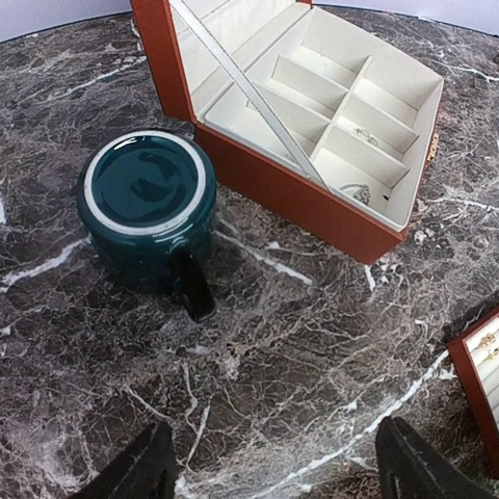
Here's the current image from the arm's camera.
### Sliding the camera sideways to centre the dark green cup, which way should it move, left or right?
left

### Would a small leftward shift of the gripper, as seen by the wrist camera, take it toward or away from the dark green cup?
toward

